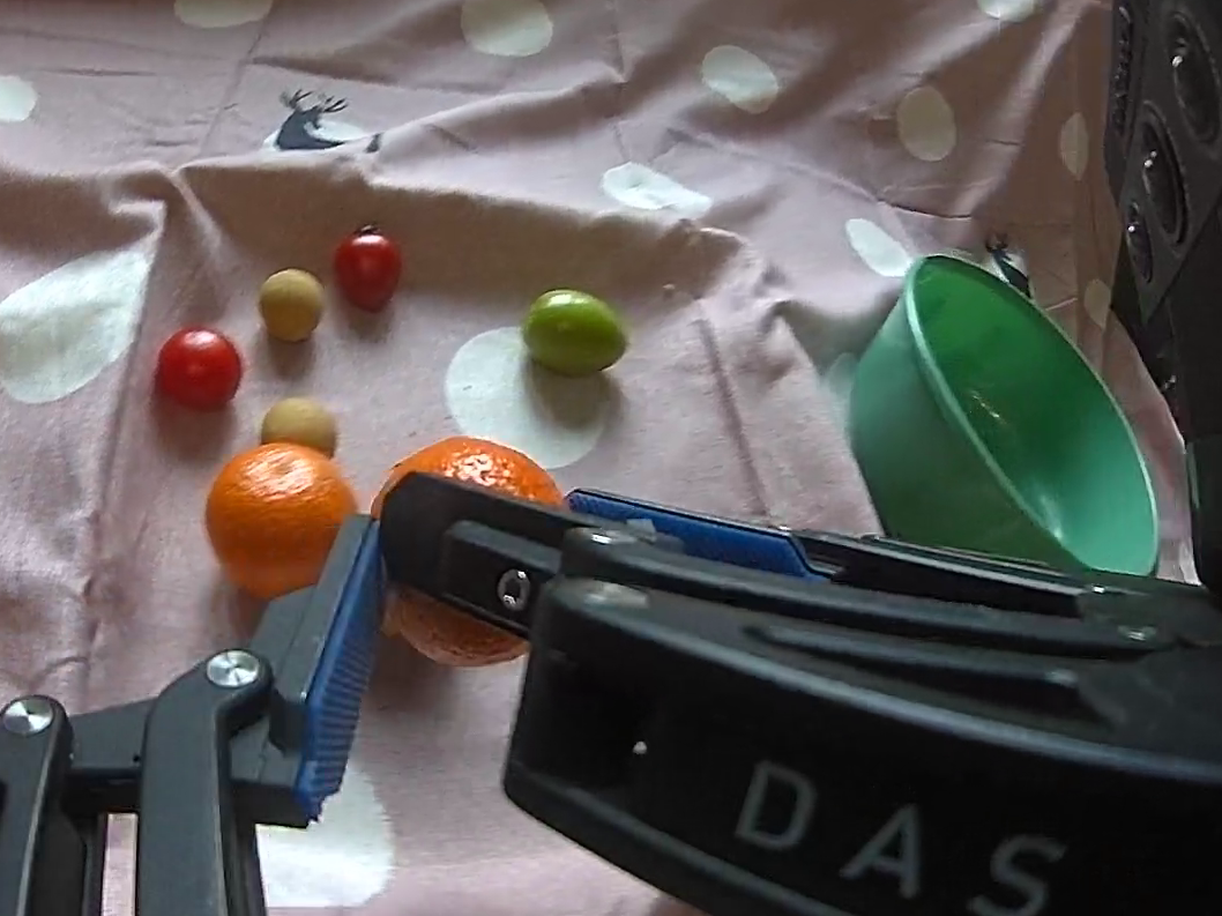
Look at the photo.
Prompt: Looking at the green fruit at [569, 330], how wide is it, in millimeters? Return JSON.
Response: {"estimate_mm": 42}

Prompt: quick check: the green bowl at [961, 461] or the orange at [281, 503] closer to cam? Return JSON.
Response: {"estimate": "orange"}

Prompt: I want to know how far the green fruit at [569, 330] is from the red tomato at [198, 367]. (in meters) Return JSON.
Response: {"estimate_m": 0.14}

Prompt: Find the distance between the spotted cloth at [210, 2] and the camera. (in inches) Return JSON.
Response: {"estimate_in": 16}

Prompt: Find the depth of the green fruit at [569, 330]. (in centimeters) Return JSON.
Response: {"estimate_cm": 28}

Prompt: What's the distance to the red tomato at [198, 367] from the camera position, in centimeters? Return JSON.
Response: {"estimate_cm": 22}

